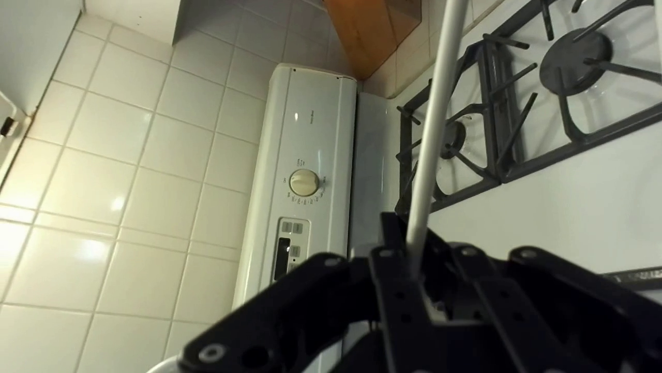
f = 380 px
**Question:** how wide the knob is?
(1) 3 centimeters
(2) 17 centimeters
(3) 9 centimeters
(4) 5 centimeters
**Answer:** 4

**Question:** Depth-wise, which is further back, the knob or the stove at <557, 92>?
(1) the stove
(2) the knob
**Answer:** 2

